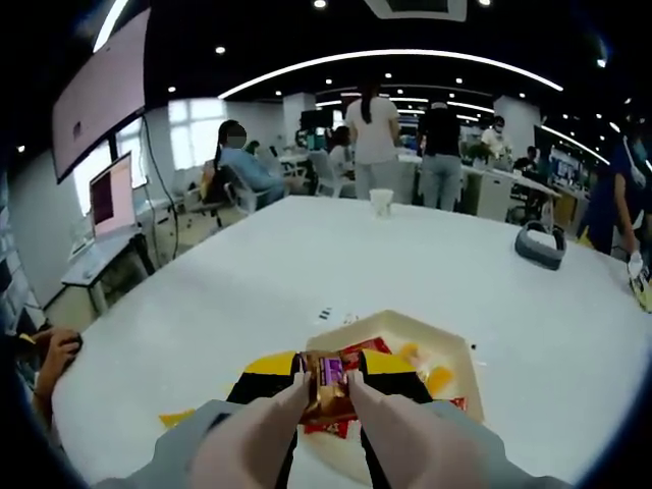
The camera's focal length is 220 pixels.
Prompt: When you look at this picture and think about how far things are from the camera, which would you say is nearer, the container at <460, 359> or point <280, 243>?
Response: container at <460, 359>

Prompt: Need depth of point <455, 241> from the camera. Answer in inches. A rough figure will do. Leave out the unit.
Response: 20

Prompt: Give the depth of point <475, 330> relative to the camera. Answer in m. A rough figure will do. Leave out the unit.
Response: 0.26

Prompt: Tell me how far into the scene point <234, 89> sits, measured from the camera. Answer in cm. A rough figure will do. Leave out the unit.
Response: 350

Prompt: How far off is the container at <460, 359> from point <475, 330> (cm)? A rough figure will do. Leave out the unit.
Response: 9

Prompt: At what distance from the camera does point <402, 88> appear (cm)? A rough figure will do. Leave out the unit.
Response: 438

